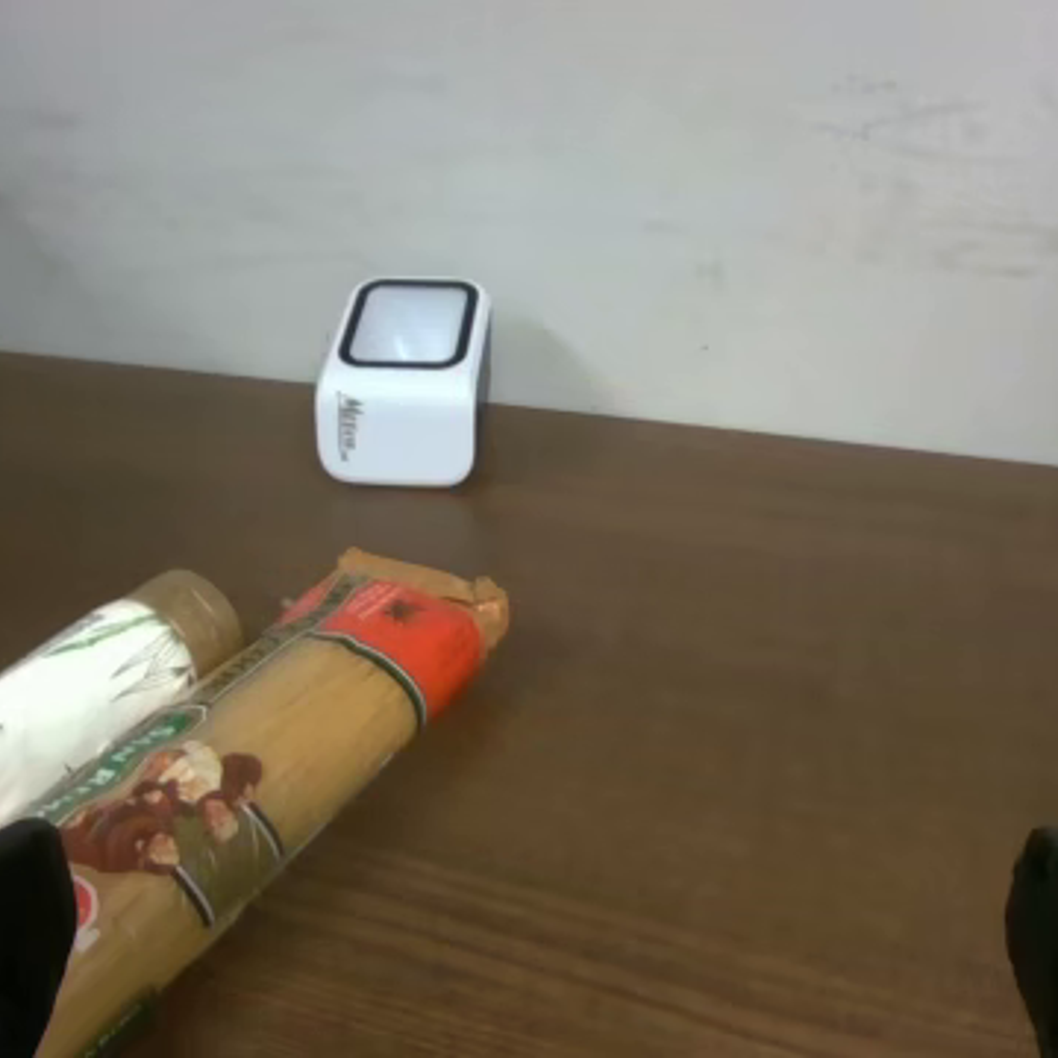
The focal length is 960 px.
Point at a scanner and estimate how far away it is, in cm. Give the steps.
Location: (404, 380)
Edges: (322, 375), (486, 387)
Span in pixels = sqrt((486 - 322)^2 + (387 - 375)^2) = 164 px
Physical span ≈ 9.6 cm
Depth = focal length * physical span / span in pixels = 960 * 9.6 / 164 = 56.2 cm
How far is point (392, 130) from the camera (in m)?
0.627
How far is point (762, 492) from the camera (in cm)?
57.3
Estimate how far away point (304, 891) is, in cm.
31.0
